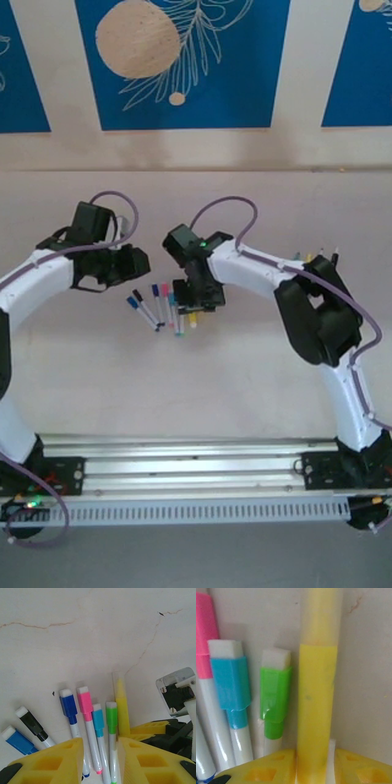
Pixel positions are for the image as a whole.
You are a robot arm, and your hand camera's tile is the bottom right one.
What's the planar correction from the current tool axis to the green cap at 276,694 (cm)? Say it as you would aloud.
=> Left two centimetres and up four centimetres
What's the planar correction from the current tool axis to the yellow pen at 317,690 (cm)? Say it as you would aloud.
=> Right zero centimetres and up four centimetres
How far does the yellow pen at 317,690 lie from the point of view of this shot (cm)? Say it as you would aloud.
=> Seven centimetres
